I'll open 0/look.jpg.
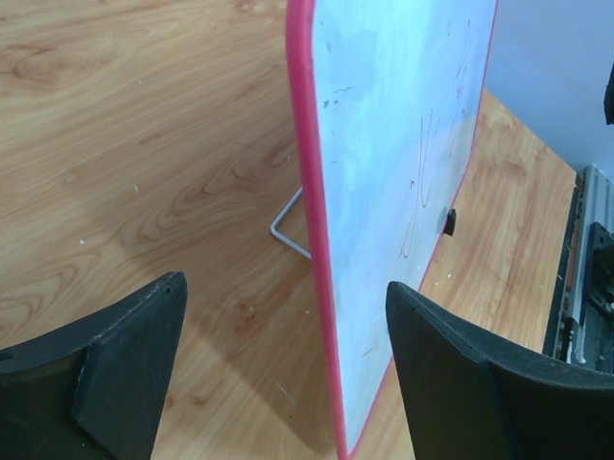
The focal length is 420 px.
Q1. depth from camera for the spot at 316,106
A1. approximately 113 mm

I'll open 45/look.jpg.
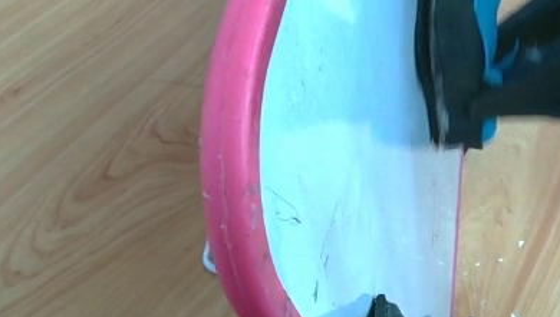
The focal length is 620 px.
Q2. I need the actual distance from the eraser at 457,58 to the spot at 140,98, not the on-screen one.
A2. approximately 219 mm

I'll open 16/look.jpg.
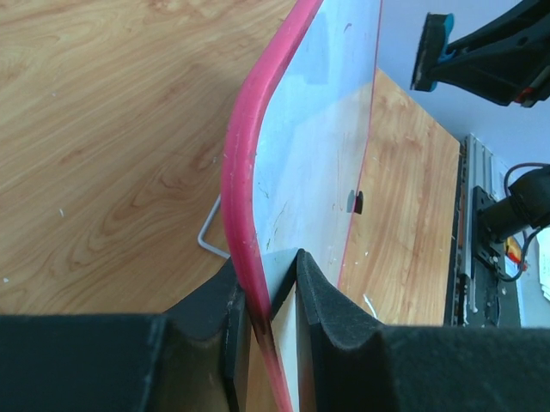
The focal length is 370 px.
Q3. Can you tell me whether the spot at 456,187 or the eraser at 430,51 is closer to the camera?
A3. the eraser at 430,51

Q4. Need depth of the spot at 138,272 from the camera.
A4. approximately 300 mm

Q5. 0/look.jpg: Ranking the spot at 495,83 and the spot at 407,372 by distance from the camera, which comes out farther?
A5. the spot at 495,83

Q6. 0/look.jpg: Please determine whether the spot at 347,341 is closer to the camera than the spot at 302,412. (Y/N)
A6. Y

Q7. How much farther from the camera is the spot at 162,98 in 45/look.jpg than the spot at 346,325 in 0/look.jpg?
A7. 197 mm

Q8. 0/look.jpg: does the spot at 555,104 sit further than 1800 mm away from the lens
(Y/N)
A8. N

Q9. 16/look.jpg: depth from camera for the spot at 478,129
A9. approximately 878 mm

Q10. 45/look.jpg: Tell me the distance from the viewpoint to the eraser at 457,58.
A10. approximately 213 mm

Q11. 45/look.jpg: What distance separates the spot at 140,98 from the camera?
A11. approximately 379 mm

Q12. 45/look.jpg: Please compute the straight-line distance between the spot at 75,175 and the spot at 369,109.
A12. approximately 235 mm

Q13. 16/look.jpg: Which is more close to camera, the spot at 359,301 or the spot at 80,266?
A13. the spot at 80,266

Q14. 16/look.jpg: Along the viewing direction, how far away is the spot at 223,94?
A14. approximately 469 mm

